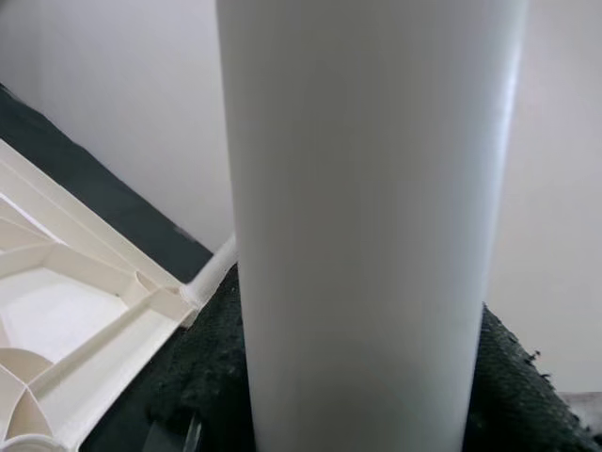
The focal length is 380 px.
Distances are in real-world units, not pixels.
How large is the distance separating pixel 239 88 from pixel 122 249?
562 millimetres

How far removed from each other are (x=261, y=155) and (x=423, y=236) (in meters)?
0.029

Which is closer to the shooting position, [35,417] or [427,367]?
[427,367]

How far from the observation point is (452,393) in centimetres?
6.0

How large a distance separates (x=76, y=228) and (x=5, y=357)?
284mm

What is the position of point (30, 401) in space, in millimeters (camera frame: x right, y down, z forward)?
(-207, 130, 286)

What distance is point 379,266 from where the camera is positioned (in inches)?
2.41

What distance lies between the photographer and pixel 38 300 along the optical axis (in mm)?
410

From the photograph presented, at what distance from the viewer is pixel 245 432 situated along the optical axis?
6.0cm

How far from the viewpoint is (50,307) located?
0.415m

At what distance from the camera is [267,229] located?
2.48 inches

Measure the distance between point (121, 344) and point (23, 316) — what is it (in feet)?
0.323

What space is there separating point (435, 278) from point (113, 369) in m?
0.402

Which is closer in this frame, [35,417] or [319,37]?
[319,37]

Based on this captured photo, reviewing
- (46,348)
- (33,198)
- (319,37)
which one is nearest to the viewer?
(319,37)

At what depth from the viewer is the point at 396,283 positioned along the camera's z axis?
0.062m

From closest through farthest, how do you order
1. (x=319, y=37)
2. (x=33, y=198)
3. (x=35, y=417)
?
(x=319, y=37)
(x=35, y=417)
(x=33, y=198)

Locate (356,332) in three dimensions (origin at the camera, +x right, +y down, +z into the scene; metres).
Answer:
(0.009, 0.017, 0.063)

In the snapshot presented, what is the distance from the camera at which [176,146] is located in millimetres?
886

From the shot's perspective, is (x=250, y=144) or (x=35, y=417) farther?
(x=35, y=417)

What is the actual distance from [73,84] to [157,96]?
19.6cm

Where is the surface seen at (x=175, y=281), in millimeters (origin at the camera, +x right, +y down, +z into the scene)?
(-194, 79, 575)

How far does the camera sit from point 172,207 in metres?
0.910
